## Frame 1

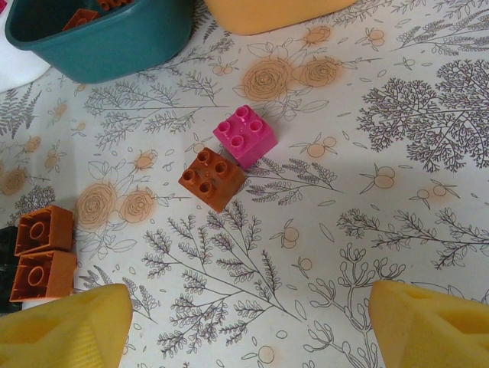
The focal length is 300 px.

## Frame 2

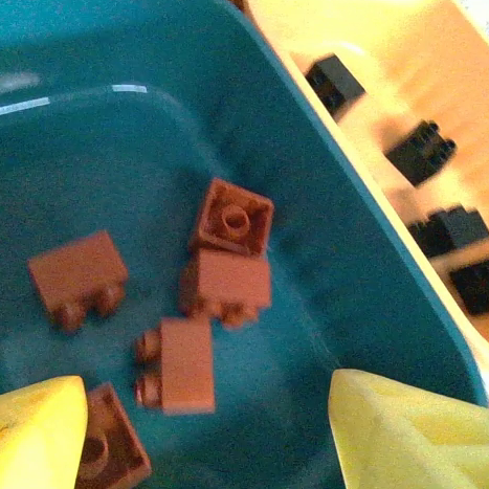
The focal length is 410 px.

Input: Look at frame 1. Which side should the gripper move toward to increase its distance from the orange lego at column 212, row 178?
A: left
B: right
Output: B
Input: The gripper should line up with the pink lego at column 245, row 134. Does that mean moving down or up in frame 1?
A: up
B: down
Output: A
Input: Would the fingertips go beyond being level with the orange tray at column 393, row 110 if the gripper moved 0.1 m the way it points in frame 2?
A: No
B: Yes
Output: A
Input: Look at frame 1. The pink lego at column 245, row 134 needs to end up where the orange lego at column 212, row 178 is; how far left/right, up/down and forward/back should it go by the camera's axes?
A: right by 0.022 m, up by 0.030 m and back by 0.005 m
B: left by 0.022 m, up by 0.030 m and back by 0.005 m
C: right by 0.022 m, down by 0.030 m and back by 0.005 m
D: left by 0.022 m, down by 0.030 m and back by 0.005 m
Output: D
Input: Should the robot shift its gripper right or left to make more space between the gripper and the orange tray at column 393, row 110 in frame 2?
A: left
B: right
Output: A
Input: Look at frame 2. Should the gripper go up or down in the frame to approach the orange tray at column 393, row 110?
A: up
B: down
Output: A
